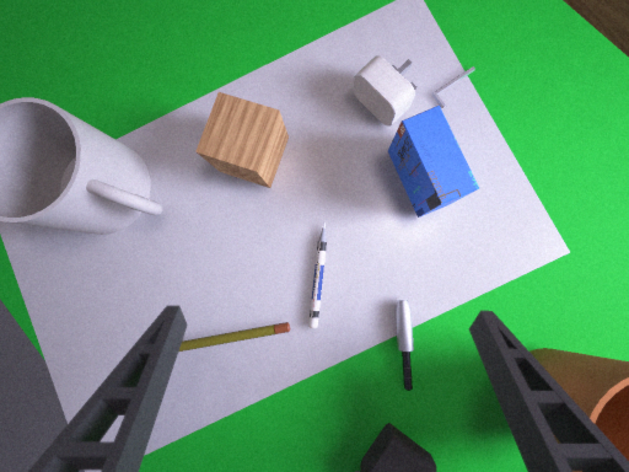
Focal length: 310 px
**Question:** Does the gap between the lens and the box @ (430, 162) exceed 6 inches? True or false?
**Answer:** True

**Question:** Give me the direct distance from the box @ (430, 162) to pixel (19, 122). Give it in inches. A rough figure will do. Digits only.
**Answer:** 11

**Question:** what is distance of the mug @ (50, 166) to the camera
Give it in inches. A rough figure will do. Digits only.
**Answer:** 10

